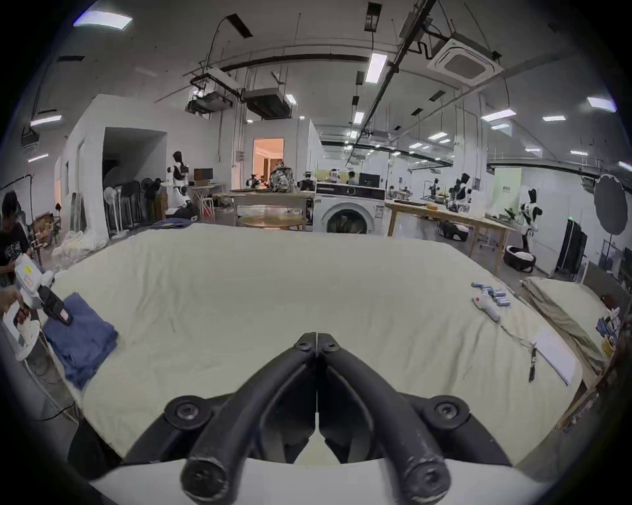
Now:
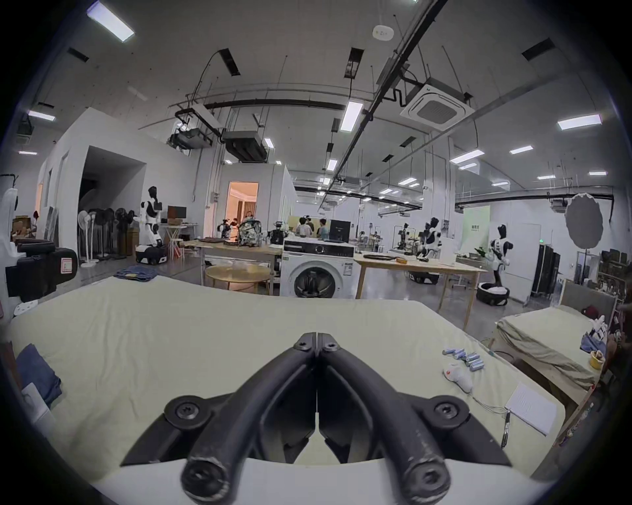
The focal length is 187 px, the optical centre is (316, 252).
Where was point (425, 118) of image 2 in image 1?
[453, 72]
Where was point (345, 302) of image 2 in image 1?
[376, 238]
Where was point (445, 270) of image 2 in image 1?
[474, 223]
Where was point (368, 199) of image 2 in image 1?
[398, 154]
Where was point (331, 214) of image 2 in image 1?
[360, 168]
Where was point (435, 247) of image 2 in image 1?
[465, 203]
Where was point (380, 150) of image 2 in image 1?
[408, 103]
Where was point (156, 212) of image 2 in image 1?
[183, 175]
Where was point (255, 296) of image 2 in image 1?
[290, 232]
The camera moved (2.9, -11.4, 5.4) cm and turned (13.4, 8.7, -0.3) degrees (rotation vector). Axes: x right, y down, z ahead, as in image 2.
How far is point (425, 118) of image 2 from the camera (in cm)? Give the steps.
Match in image 1: (453, 72)
Lens distortion: too large to triangulate
Estimated depth ≈ 246.0 cm
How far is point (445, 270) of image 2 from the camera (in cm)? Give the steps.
Match in image 1: (474, 223)
Lens distortion: too large to triangulate
Estimated depth ≈ 157.0 cm
